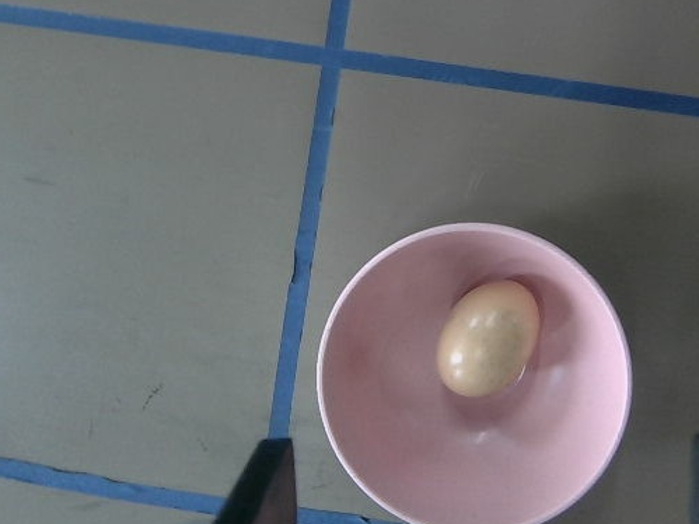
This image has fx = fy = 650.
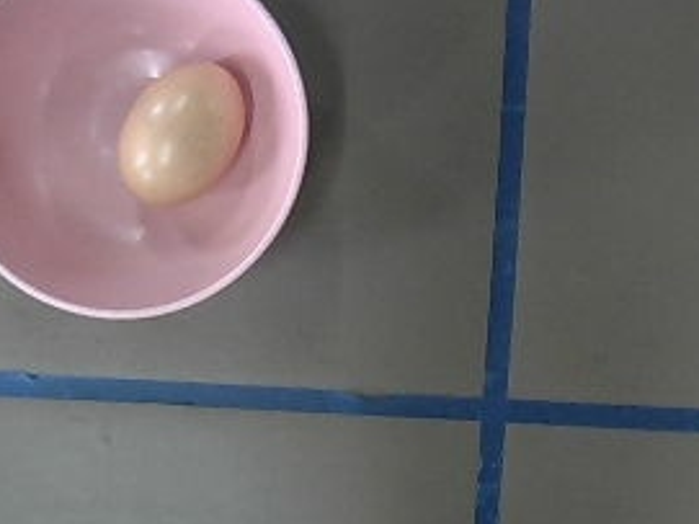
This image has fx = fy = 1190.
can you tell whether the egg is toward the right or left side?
left
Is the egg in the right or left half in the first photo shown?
right
